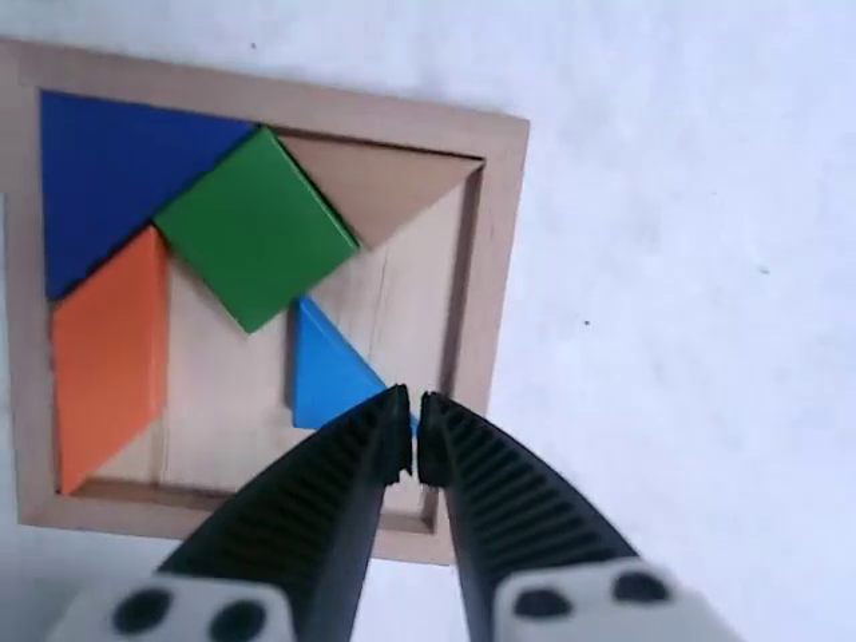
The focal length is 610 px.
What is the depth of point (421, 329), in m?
0.159
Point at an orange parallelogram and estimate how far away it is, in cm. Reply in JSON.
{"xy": [109, 363], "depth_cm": 15.2}
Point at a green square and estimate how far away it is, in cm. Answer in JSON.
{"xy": [256, 228], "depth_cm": 14.4}
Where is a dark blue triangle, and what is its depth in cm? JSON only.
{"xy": [114, 166], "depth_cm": 14.1}
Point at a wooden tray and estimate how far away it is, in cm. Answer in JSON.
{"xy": [502, 268], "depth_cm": 15.1}
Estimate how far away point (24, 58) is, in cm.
13.3
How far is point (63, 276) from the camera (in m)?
0.146
